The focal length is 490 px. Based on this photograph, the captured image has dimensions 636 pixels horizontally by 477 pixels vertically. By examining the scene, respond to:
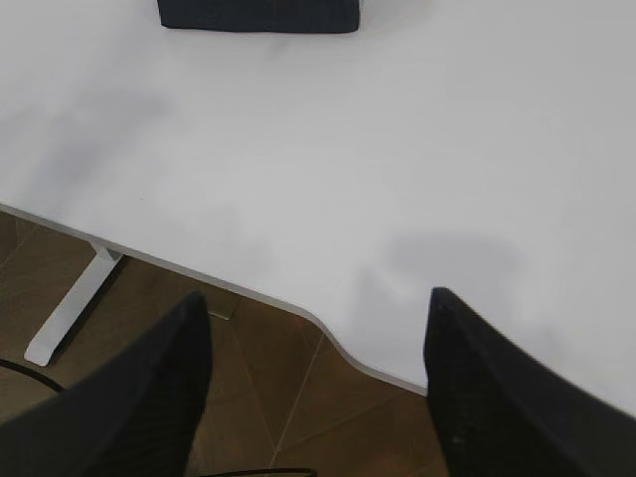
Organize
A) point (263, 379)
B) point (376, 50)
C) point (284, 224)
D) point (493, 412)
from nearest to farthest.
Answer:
point (493, 412) → point (284, 224) → point (376, 50) → point (263, 379)

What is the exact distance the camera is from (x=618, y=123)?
484 mm

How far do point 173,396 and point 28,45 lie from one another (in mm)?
608

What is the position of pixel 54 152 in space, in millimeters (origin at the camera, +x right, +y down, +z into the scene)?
(-253, -64, 467)

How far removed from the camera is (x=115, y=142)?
1.559 ft

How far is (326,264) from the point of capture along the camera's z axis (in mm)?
400

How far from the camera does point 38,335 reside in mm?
1123

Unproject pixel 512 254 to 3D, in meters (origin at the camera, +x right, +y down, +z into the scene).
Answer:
(0.158, 0.028, 0.402)

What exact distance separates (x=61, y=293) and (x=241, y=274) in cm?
102.0

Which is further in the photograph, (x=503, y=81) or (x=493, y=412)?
(x=503, y=81)

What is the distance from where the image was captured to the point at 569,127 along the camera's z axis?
0.483m

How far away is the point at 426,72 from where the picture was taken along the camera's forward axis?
20.99 inches

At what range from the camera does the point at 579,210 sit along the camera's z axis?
0.426m

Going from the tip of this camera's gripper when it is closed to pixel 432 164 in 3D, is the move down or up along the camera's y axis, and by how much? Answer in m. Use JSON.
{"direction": "up", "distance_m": 0.078}

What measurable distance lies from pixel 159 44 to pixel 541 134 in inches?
16.79

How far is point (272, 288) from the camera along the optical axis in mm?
389

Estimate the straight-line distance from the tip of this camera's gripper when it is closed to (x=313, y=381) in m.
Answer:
1.021

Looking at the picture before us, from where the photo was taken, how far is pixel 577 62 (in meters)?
0.538

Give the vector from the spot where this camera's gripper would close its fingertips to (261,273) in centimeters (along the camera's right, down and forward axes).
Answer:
(-4.6, 1.8, 27.5)

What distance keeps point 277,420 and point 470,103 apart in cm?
80.7

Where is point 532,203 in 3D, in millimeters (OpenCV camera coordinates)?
(186, -15, 431)

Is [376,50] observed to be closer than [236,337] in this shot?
Yes

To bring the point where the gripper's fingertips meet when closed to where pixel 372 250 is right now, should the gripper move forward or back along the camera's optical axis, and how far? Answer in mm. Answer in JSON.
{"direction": "forward", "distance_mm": 285}

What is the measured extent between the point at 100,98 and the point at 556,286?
0.466 m

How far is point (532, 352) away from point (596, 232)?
5.10 inches

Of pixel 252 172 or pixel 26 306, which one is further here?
pixel 26 306

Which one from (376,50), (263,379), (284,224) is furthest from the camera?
(263,379)
